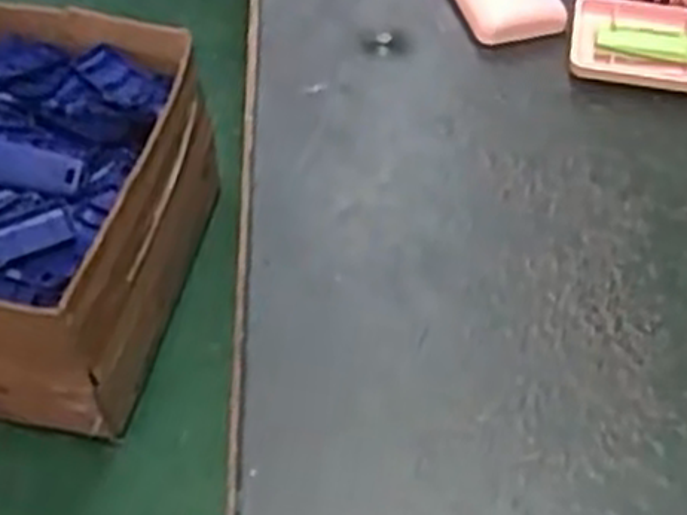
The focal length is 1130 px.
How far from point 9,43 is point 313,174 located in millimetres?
791

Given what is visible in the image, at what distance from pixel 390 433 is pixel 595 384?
2.95 inches

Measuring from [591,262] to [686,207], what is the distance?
0.159 ft

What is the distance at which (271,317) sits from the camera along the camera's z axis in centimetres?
41.9

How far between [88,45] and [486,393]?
87.5cm

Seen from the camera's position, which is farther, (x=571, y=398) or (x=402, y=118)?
(x=402, y=118)

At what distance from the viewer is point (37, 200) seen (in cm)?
106.6

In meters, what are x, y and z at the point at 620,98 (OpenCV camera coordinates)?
(0.120, -0.068, 0.477)

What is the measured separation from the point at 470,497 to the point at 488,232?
11.1cm

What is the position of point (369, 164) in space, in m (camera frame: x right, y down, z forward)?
(0.011, -0.038, 0.458)

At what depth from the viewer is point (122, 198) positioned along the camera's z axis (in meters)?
1.096

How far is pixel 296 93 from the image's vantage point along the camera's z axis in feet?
1.570

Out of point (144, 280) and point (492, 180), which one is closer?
point (492, 180)

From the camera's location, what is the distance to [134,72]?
115.9 centimetres

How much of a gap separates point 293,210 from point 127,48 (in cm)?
76.7

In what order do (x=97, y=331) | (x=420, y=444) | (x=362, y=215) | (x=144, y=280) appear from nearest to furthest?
(x=420, y=444), (x=362, y=215), (x=97, y=331), (x=144, y=280)

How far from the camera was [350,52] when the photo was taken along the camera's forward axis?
486 mm

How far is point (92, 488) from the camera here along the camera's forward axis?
119.5 centimetres

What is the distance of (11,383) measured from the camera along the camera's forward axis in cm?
108.1

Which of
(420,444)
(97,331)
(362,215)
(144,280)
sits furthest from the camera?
(144,280)

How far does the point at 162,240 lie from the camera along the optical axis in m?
1.144

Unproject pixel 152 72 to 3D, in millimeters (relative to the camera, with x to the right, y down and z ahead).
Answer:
(-192, -188, 1159)

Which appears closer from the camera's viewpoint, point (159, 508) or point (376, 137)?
point (376, 137)
